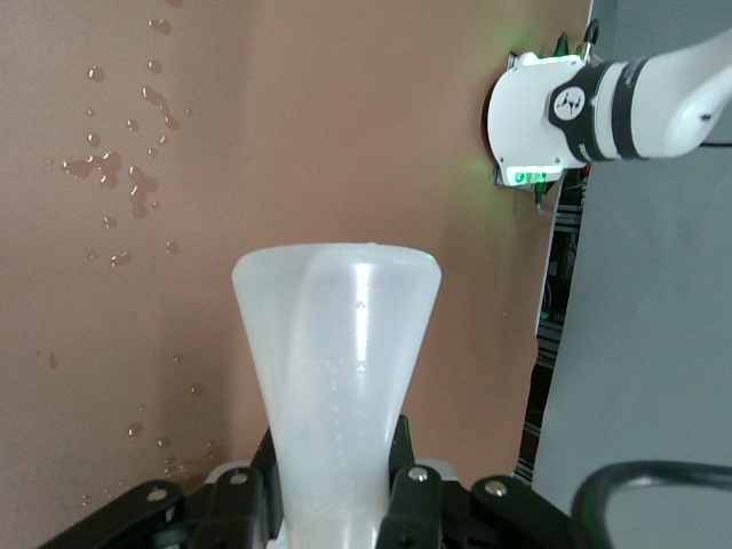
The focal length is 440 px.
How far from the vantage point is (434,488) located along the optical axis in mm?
111

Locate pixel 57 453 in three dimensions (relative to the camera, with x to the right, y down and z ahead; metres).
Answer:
(-0.252, 0.144, 0.355)

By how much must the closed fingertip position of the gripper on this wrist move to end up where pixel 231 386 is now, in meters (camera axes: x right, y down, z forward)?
(-0.127, 0.050, 0.279)

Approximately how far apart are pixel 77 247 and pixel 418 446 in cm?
51.4

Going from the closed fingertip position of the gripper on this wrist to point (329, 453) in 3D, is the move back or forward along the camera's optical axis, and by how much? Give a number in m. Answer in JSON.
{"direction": "back", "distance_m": 0.038}

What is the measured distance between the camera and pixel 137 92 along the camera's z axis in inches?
13.55

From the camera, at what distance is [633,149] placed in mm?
503

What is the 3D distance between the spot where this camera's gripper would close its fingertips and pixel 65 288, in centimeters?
28.7

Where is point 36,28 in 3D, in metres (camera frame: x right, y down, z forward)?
(-0.227, -0.169, 0.299)

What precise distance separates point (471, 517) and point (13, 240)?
356mm

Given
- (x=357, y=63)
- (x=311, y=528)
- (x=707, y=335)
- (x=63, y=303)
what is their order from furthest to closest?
(x=707, y=335) > (x=357, y=63) > (x=63, y=303) > (x=311, y=528)

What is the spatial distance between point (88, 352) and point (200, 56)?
262 millimetres

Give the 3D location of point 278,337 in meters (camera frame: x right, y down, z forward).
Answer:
(-0.026, 0.018, 0.127)

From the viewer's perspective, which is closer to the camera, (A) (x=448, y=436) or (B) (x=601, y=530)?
(B) (x=601, y=530)

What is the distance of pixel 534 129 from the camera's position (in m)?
0.567

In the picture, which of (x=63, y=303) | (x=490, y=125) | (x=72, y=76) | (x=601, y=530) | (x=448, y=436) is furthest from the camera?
(x=448, y=436)

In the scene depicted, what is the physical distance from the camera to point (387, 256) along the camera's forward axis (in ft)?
0.417

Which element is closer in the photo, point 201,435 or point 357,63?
point 201,435

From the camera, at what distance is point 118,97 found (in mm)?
337

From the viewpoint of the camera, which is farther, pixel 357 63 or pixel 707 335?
pixel 707 335

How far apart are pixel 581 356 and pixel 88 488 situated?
1.325 meters

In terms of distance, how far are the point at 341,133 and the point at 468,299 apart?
32.4cm

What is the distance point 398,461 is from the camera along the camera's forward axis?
12.7 cm

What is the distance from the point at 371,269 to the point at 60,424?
0.359 meters

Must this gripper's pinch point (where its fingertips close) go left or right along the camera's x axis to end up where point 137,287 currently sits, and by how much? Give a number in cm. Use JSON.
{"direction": "left", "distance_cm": 18.4}

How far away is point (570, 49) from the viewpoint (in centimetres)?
70.8

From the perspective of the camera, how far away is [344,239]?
0.499 metres
